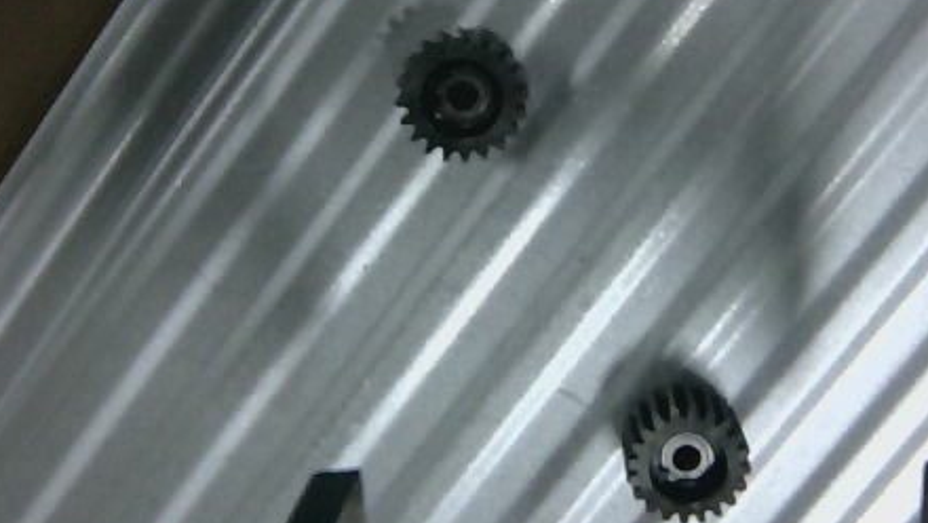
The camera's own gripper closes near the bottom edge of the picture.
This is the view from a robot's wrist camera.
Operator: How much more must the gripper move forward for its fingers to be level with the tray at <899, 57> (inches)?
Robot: 0.6 inches
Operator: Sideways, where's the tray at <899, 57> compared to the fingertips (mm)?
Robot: right 45 millimeters
